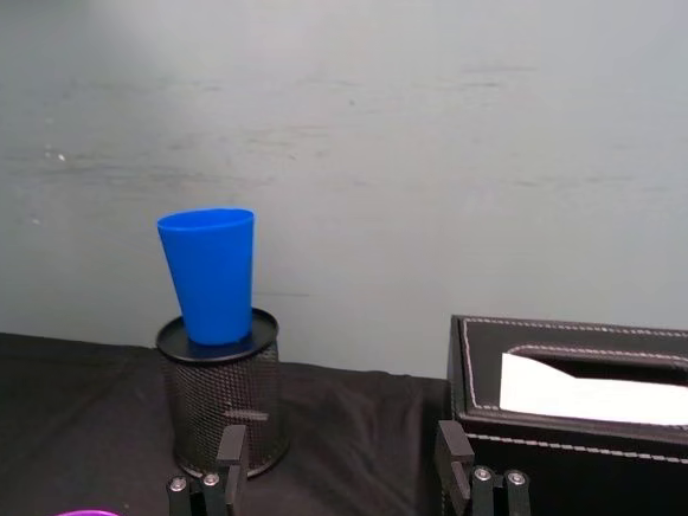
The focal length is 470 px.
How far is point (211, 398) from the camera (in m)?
0.294
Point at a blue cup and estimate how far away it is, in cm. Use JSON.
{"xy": [207, 243], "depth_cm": 27.5}
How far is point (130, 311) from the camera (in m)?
0.871
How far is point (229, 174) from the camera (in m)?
0.728
